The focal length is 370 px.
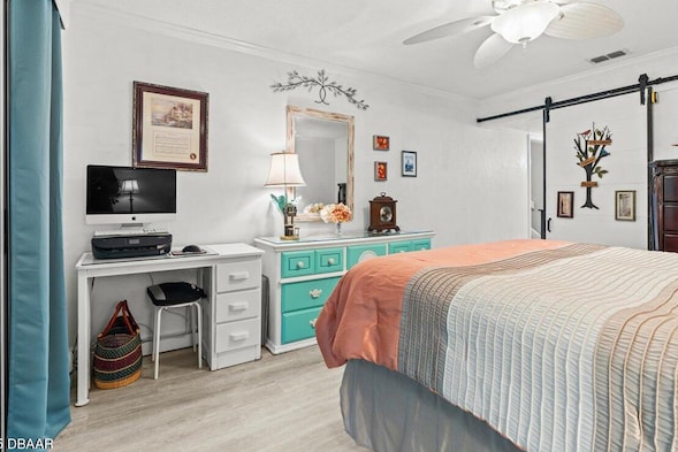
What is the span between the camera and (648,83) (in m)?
3.37

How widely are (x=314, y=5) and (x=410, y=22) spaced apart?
0.72 metres

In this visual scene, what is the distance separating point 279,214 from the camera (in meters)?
3.31

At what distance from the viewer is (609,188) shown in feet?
12.1

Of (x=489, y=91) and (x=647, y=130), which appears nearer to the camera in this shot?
(x=647, y=130)

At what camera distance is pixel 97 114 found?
8.33 ft

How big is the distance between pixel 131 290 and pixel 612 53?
14.6 feet

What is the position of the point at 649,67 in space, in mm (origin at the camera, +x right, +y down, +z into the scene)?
(2770, -1419, 3383)

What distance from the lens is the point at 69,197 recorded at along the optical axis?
8.11ft

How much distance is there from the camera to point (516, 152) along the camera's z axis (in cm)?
514

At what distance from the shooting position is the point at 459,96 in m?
4.54

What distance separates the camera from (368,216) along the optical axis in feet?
12.6

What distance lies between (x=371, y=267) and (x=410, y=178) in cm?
275

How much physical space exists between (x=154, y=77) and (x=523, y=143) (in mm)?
4624

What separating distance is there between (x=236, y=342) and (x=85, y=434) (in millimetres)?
961

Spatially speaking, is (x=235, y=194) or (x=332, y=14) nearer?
(x=332, y=14)

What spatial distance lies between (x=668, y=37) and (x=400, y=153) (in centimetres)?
233

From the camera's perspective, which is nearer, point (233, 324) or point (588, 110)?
point (233, 324)

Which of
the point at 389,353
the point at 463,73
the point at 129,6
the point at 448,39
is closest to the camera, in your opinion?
the point at 389,353

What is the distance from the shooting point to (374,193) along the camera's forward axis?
12.8 feet

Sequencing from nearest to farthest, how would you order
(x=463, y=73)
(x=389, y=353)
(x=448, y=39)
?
(x=389, y=353)
(x=448, y=39)
(x=463, y=73)

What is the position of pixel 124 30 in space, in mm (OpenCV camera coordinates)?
(-1537, -1404, 2603)

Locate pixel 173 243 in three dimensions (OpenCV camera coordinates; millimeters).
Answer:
(-1276, 132, 2827)
